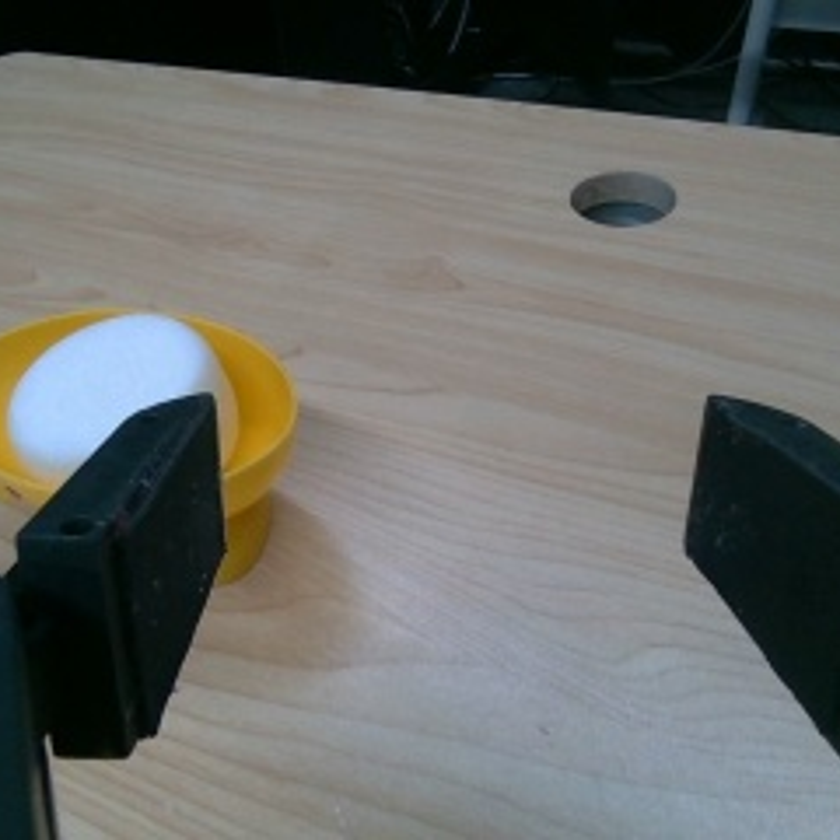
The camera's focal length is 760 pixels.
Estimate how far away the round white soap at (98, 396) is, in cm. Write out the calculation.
True size: about 6.3 cm
Endpoints: (13, 404), (229, 384)
Size in pixels = sqrt((229 - 13)^2 + (404 - 384)^2) = 217 px
Depth = focal length * true size / size in pixels = 760 * 6.3 / 217 = 22.1 cm
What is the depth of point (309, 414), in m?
0.29
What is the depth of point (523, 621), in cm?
22.4
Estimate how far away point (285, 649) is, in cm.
22.7
